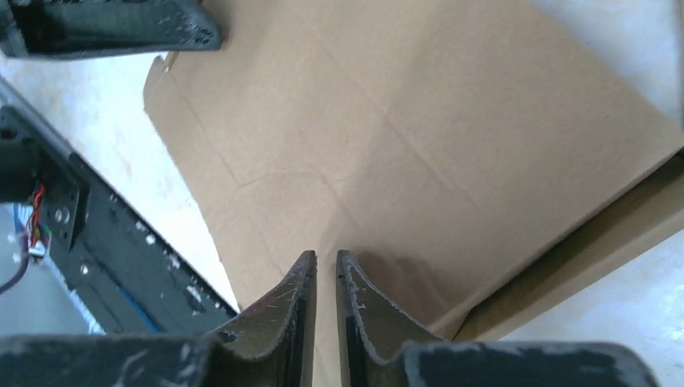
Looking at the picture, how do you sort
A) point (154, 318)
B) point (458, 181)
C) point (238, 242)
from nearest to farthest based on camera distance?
point (458, 181) → point (238, 242) → point (154, 318)

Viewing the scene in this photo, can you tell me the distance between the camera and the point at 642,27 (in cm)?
13.1

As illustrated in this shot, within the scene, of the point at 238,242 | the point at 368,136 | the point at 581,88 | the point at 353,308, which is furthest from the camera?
the point at 238,242

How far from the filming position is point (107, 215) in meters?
0.336

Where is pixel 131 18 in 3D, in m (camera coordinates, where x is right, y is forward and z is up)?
(-0.092, 0.175, 0.077)

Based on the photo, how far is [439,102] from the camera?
0.452 ft

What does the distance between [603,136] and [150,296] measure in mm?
306

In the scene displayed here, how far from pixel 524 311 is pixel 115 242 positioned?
0.316 metres

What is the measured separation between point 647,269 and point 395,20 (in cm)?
12.2

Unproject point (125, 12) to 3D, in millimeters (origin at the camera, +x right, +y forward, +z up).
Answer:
(-94, 173, 78)

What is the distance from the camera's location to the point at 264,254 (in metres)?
0.183

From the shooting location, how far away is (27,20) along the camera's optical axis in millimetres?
163

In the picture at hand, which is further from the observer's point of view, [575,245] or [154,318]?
[154,318]

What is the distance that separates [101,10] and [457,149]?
0.159 metres

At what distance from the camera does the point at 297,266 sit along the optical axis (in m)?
0.123

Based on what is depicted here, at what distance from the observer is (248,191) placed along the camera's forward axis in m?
0.189

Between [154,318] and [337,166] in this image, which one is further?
[154,318]

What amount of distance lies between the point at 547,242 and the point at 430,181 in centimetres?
4.1

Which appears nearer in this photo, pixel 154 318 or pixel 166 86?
pixel 166 86

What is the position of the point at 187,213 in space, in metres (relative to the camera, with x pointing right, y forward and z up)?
(-0.106, 0.275, -0.014)

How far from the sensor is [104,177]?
1.103ft

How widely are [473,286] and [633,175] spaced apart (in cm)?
5.4

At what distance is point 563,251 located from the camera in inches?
4.90
